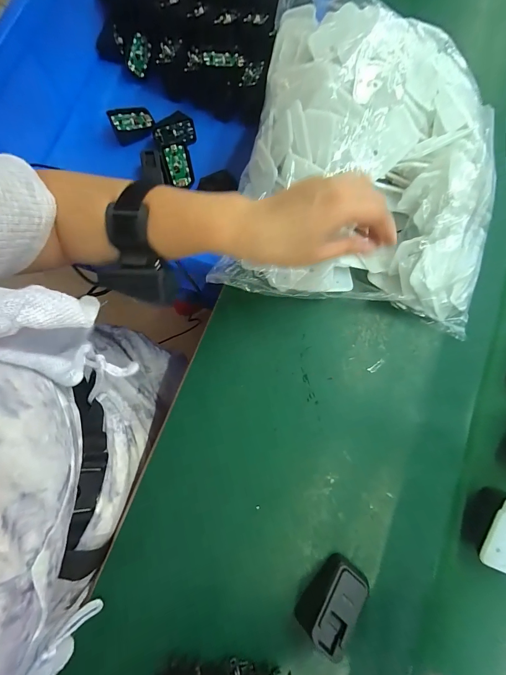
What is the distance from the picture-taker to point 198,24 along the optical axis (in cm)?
46.7

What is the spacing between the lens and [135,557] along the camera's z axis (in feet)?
1.179

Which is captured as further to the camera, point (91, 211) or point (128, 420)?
point (128, 420)

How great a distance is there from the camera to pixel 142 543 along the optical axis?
14.51 inches

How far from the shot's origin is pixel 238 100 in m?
0.498

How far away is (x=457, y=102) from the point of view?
1.076 ft

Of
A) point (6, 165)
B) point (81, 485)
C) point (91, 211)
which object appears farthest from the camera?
point (81, 485)

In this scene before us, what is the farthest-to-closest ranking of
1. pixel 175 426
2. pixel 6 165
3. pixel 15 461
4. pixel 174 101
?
pixel 174 101, pixel 175 426, pixel 6 165, pixel 15 461

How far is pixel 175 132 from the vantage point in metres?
0.500

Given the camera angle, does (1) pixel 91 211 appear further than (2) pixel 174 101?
No

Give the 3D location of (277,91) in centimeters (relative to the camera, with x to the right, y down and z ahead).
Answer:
(2.7, -26.8, 33.1)

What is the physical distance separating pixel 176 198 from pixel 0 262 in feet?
0.432

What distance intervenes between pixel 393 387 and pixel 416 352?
4.6cm

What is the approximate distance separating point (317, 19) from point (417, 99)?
0.144 m

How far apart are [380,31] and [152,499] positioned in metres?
0.577

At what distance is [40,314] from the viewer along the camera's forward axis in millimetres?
189

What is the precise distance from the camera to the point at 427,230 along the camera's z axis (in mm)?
318

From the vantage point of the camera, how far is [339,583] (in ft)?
0.940

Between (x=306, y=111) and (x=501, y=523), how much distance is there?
42.5 centimetres

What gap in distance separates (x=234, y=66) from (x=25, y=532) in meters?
0.602

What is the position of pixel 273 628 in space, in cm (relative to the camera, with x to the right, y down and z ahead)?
(2.0, 28.2, 31.2)

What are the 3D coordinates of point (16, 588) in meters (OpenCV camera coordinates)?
(-0.126, 0.134, 0.170)

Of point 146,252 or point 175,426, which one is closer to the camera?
point 146,252
